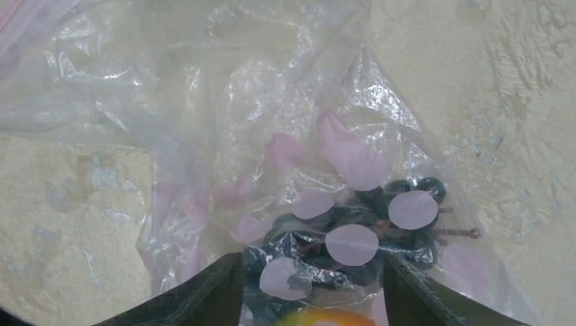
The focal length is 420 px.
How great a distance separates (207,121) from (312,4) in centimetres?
10.6

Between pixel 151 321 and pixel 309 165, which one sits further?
pixel 309 165

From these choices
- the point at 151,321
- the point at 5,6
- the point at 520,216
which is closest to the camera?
the point at 151,321

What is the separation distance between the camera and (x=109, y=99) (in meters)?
0.283

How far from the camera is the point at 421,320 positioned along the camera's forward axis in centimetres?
9.4

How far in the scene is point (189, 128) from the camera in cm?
27.9

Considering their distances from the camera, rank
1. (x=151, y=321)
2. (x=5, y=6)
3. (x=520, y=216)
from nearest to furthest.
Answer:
(x=151, y=321), (x=5, y=6), (x=520, y=216)

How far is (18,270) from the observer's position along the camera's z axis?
10.83 inches

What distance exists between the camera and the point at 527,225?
26.7 centimetres

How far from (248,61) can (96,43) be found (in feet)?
0.336

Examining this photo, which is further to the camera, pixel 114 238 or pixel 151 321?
pixel 114 238

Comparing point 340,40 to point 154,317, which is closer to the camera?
point 154,317

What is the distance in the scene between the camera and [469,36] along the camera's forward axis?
0.279 metres

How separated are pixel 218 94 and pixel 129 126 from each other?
0.062 metres

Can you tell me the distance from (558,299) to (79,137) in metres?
0.330

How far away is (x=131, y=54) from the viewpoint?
0.936ft

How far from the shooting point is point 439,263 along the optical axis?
264 mm

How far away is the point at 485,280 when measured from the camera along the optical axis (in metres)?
0.264

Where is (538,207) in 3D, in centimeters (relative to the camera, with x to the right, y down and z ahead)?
(16.8, 3.0, 26.7)

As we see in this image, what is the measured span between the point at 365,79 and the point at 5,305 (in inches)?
10.61

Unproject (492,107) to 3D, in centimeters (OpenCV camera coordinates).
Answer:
(13.9, -3.7, 27.4)

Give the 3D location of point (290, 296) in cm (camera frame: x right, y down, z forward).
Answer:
(0.2, 6.9, 22.0)

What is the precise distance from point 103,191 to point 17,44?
10.3 centimetres
